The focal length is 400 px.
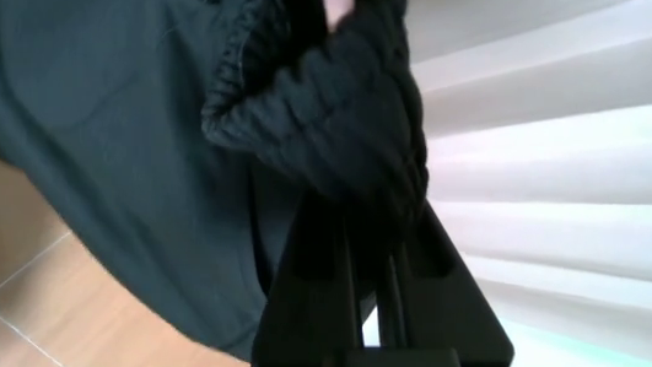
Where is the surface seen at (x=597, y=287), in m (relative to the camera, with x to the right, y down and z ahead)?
(0.544, 0.209, 0.795)

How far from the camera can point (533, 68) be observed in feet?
1.986

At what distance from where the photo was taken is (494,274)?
995mm

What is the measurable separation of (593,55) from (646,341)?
0.613 metres

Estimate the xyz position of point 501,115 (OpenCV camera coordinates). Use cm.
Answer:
(31.2, -11.9, 70.0)

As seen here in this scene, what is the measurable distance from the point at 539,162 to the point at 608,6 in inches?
11.24

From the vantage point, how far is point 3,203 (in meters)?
0.850

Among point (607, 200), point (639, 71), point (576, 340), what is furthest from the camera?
point (576, 340)

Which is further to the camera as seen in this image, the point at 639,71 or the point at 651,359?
the point at 651,359

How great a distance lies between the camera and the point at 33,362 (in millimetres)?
889

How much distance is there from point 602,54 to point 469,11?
0.646ft

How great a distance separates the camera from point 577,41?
0.541m

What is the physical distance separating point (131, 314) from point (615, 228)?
1082 millimetres

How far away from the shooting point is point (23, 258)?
875 millimetres

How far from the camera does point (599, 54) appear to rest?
0.532 m

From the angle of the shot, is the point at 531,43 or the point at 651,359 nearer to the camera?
the point at 531,43

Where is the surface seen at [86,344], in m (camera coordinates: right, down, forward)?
(-0.573, 0.385, 0.953)

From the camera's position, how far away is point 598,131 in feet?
1.967

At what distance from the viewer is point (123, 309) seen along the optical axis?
100.4cm

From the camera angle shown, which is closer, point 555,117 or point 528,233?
point 555,117

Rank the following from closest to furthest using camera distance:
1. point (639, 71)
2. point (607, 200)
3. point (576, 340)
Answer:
1. point (639, 71)
2. point (607, 200)
3. point (576, 340)

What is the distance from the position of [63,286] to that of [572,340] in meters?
1.204

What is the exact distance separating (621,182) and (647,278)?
0.210 m
